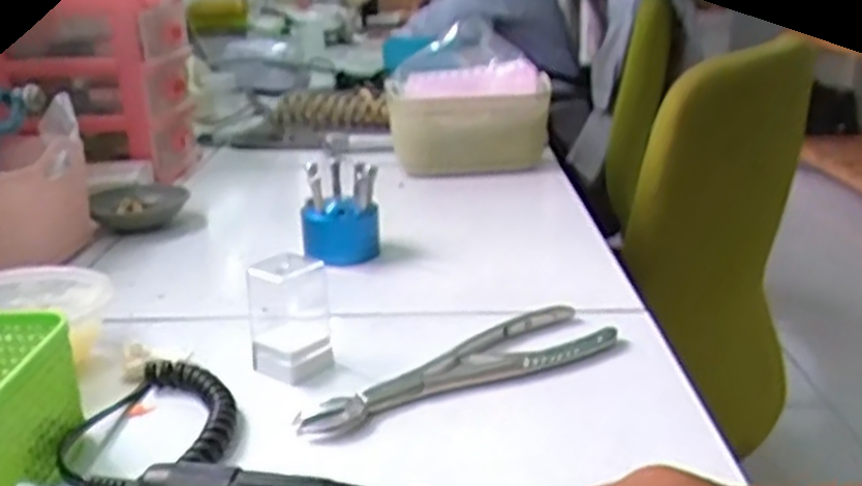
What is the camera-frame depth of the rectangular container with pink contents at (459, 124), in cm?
88.4
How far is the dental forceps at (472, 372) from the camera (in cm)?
45.1
